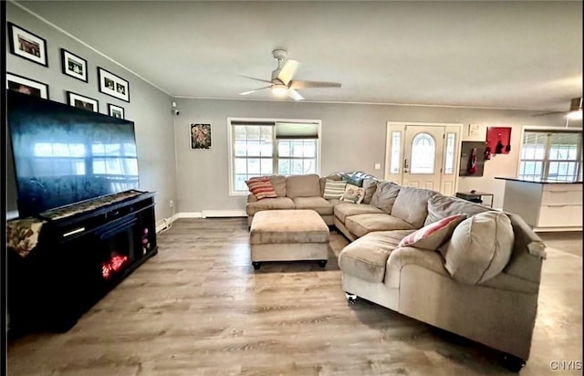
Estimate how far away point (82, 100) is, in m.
2.805
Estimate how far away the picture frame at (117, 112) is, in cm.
338.8
